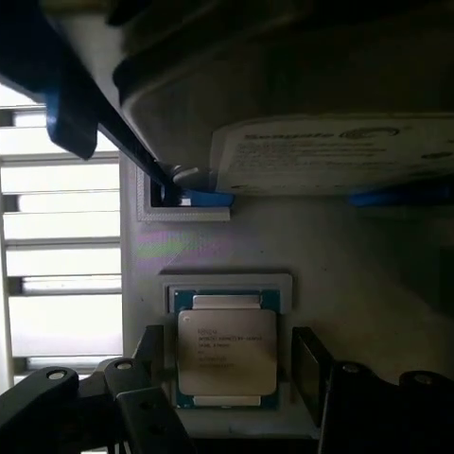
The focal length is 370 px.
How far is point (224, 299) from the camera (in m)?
0.159
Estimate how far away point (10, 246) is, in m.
0.179
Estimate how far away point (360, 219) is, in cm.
16.5
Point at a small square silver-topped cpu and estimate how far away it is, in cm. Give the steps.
Pixel: (228, 345)
Opposite edges: (178, 352), (276, 352)
Apparent size = 276 − 178 = 98 px
Actual size ≈ 4.2 cm
Distance = focal length × actual size ÷ apparent size = 370 × 4.2 ÷ 98 = 15.9 cm
